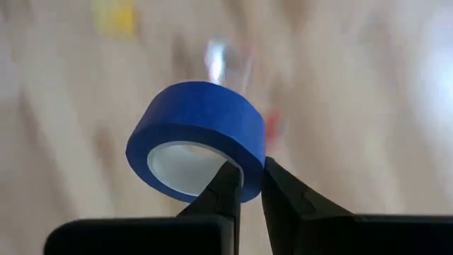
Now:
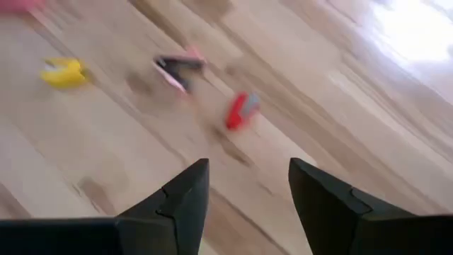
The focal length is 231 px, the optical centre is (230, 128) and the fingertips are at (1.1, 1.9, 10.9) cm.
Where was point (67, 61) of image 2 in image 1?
[123, 4]
